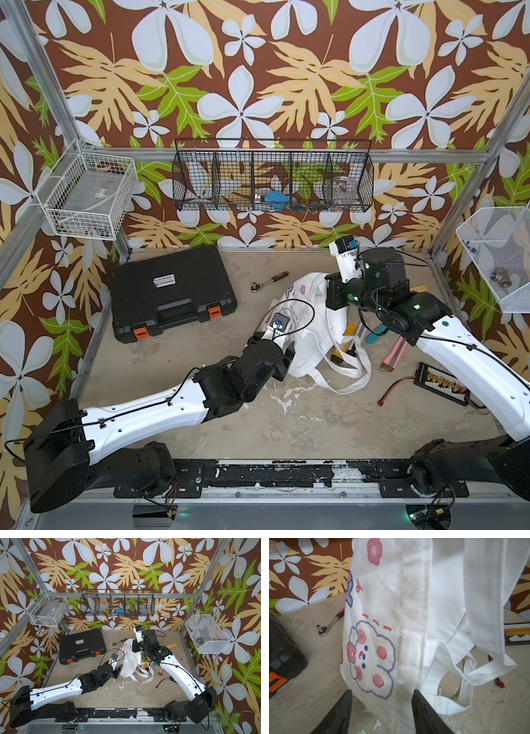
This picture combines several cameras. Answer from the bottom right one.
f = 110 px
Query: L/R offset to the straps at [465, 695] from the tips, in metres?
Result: right 0.191
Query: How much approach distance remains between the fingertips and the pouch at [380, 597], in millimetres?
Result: 52
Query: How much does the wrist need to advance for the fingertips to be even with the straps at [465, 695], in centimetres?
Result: 10.6
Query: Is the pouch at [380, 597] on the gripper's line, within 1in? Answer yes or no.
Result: No.
